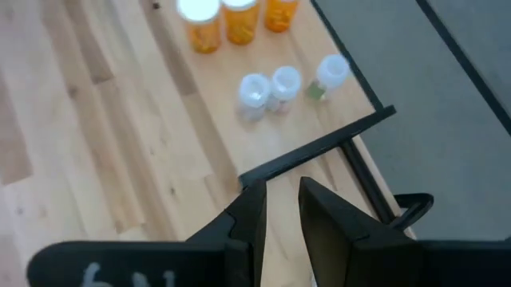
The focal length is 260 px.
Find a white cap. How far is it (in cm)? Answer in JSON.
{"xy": [254, 87], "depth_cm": 26.3}
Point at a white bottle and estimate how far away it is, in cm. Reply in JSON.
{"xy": [332, 71], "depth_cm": 28.4}
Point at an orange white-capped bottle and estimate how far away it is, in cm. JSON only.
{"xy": [200, 11], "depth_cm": 27.4}
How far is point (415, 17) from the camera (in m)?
1.59
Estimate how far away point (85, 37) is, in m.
0.48
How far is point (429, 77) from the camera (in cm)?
149.8
